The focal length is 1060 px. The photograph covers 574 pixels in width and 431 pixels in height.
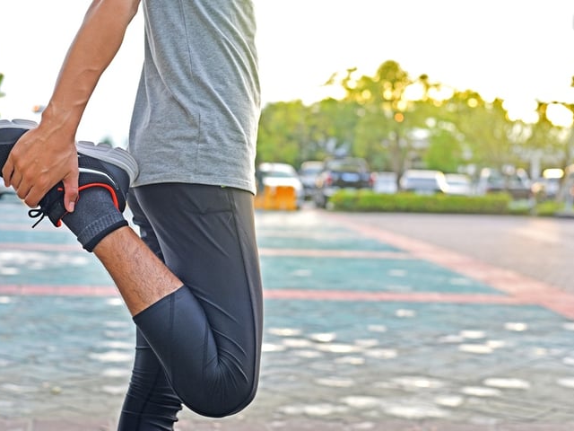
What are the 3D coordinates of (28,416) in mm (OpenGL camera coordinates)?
(-1034, -802, -4200)

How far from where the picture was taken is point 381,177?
36.9m

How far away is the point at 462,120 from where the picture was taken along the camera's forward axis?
2275 inches

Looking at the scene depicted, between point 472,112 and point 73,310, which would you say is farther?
point 472,112

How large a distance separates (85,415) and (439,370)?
2131 mm

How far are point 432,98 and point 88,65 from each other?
153 feet

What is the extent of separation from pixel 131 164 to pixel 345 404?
2767 mm

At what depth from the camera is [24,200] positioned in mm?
2001

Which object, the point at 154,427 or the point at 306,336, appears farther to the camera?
the point at 306,336

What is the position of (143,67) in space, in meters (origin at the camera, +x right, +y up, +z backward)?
(-0.31, 0.32, -2.31)

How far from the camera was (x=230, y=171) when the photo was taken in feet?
6.98

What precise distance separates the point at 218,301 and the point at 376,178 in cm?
3608

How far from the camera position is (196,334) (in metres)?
2.07

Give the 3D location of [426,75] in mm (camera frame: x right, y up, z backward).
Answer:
(6079, 6082, -46276)

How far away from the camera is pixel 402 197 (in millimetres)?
29755

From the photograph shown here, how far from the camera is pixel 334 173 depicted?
114 ft

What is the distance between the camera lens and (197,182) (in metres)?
2.10

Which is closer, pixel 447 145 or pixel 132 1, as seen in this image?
pixel 132 1

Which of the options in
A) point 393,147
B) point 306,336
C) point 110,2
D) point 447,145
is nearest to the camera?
point 110,2

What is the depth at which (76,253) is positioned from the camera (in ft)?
40.3

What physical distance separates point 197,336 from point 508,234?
1849cm

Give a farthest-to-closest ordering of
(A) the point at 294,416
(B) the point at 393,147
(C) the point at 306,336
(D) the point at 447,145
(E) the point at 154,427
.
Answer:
(D) the point at 447,145 → (B) the point at 393,147 → (C) the point at 306,336 → (A) the point at 294,416 → (E) the point at 154,427

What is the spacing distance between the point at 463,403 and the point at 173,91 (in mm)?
3045
